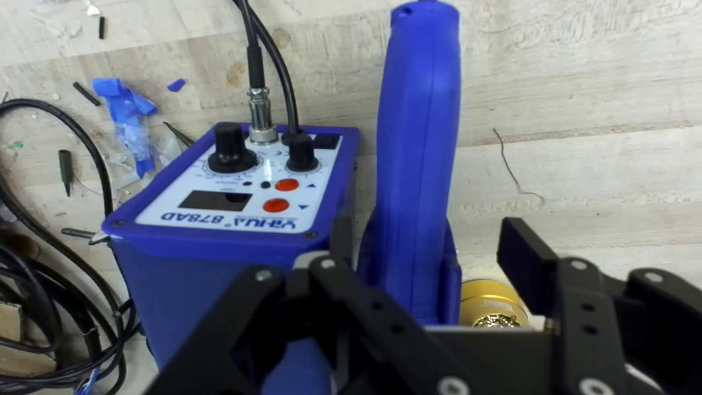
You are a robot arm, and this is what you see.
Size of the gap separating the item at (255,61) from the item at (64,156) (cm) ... 17.7
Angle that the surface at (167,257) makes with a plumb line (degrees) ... 89
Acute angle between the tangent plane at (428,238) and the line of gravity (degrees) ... 68
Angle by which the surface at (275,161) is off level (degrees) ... 90
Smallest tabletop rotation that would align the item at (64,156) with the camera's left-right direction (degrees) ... 77
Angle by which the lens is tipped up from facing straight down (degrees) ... 30
